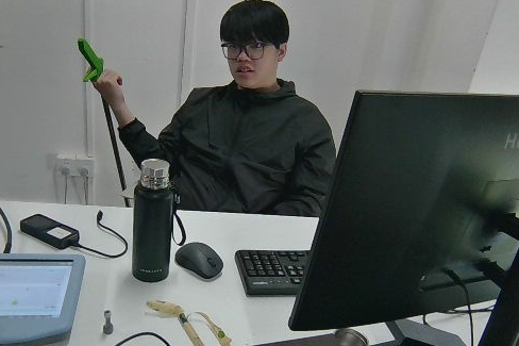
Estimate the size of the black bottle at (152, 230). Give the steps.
Real span: about 22.9 cm
Edges: (152, 281), (154, 159)
Span in the image = sqrt((154 - 152)^2 + (281 - 159)^2) = 122 px
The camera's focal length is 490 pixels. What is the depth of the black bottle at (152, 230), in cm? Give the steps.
Distance from the camera = focal length * real span / span in the image = 490 * 22.9 / 122 = 92.0 cm
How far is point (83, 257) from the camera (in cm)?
90.3
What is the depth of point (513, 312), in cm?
62.4
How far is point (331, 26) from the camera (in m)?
2.209
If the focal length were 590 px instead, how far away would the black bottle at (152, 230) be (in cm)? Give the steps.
Distance from the camera = focal length * real span / span in the image = 590 * 22.9 / 122 = 110.7 cm
